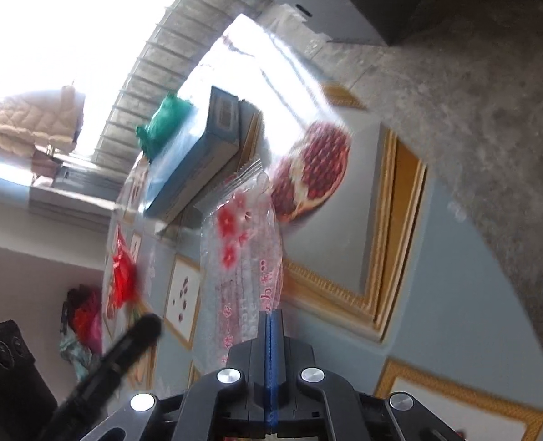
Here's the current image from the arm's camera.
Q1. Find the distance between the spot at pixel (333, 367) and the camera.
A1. approximately 10.3 cm

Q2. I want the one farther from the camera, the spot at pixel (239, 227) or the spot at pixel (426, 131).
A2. the spot at pixel (426, 131)

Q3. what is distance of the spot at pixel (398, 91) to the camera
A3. approximately 65.3 cm

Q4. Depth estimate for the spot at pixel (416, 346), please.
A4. approximately 8.2 cm

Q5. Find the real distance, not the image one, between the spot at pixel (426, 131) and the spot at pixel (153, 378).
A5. approximately 69.8 cm

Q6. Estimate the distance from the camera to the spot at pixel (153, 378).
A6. approximately 23.9 cm

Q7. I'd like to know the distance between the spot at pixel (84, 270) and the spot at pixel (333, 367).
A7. approximately 139.3 cm

